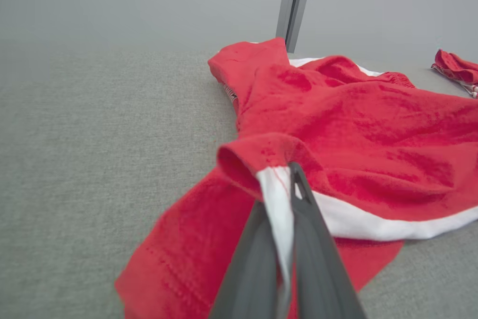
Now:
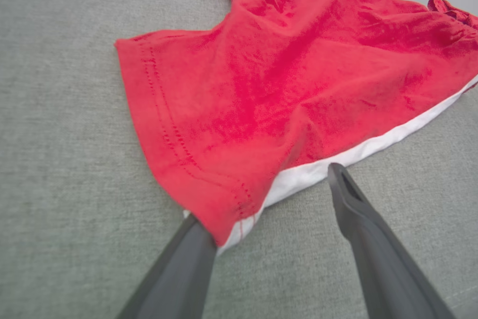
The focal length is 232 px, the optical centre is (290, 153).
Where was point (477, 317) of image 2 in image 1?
out of view
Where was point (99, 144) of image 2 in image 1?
out of view
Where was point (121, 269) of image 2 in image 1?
out of view
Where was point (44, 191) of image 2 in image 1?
out of view
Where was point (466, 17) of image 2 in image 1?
out of view
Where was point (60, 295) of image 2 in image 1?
out of view
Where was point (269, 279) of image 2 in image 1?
out of view
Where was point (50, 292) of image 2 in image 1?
out of view
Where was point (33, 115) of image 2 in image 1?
out of view
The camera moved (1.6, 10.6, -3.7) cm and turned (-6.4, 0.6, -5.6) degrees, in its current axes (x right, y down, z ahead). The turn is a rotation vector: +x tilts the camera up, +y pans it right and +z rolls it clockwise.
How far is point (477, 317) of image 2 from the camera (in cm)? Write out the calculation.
In image 1: out of view, so can't triangulate
Depth by eye ≈ 12.4 cm
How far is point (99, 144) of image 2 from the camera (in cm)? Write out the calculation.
In image 1: out of view, so can't triangulate
Depth by eye ≈ 11.1 cm
